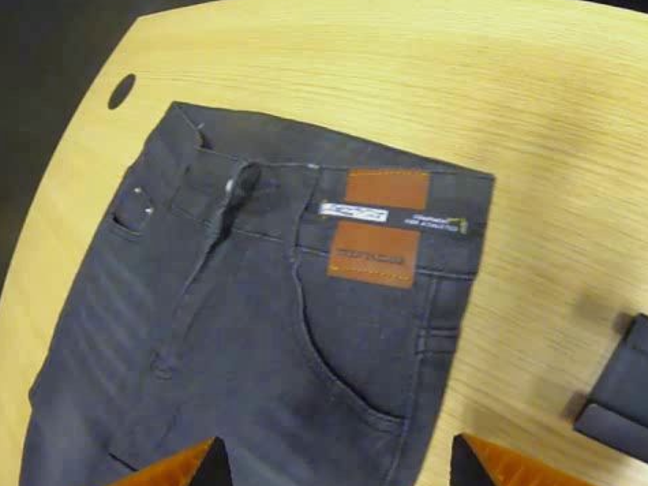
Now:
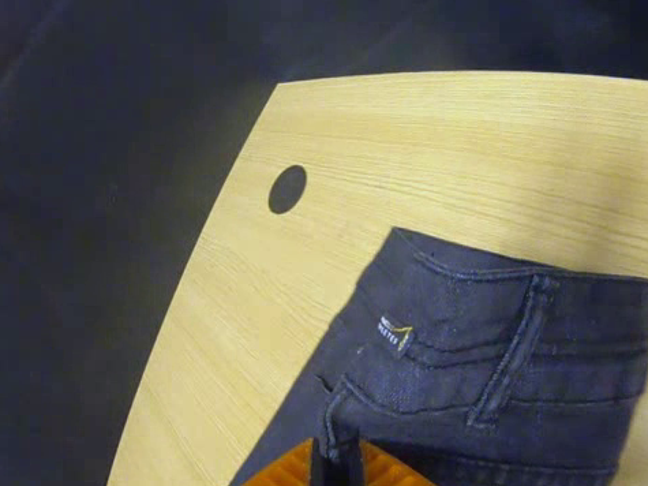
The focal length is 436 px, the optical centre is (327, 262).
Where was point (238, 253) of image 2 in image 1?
[83, 144]
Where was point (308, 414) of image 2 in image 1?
[102, 245]
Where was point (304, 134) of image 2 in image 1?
[150, 51]
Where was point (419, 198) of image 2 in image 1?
[196, 83]
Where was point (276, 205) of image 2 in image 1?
[112, 103]
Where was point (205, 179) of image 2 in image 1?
[69, 92]
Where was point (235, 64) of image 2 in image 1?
[105, 3]
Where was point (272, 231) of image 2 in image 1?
[108, 123]
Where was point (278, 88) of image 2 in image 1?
[138, 20]
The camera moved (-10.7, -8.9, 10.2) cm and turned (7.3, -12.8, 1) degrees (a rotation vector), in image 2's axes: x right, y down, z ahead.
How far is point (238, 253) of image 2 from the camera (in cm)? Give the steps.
Same point in image 1: (83, 144)
Lens distortion: too large to triangulate
Depth by eye: about 46.1 cm
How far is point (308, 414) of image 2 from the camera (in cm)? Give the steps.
Same point in image 1: (102, 245)
Lens distortion: too large to triangulate
Depth by eye: about 29.4 cm
